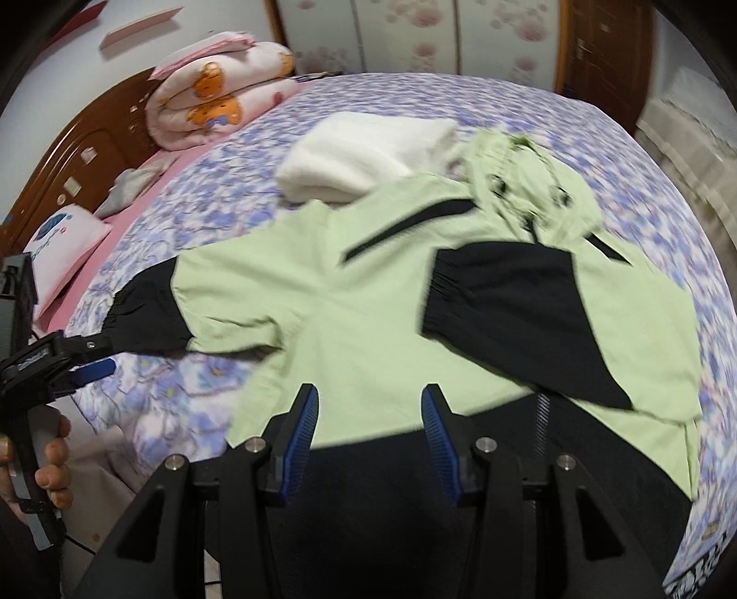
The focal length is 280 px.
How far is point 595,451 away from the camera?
0.574ft

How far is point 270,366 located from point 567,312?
0.321 metres

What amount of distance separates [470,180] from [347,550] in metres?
0.454

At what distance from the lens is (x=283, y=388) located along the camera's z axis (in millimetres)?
257

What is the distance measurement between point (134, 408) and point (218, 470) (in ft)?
1.095

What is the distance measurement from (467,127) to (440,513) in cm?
72.0

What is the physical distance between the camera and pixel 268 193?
1.525 ft

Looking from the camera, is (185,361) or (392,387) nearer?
(392,387)

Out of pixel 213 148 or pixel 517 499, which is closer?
pixel 517 499

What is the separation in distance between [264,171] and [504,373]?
1.910ft

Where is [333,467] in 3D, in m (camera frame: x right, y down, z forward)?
(-0.030, 0.125, 0.211)

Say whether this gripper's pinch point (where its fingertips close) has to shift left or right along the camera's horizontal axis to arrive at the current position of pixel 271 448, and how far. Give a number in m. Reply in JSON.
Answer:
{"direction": "left", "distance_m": 0.031}

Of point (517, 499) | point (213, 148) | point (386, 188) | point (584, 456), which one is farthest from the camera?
point (213, 148)

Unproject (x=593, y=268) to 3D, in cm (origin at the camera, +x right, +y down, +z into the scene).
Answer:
(29.0, -6.4, 27.6)

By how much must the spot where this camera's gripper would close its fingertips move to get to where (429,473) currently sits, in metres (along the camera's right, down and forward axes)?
(0.047, 0.088, 0.068)

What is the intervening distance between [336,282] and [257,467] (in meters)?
0.247

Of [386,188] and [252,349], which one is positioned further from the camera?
[386,188]

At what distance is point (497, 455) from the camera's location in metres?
0.069

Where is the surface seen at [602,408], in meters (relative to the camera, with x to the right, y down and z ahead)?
(0.230, 0.090, 0.196)

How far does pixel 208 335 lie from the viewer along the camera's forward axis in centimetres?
29.2

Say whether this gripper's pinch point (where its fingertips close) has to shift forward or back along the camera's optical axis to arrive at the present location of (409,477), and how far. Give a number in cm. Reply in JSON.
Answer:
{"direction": "forward", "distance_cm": 6.9}

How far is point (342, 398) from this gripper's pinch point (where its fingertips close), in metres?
0.123

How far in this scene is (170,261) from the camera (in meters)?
0.389

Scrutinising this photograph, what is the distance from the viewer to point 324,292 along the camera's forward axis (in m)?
0.297

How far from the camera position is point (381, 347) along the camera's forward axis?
0.266 meters

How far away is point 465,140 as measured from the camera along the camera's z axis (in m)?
0.488

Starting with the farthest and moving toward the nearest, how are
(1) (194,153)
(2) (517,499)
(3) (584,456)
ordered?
(1) (194,153) > (3) (584,456) > (2) (517,499)
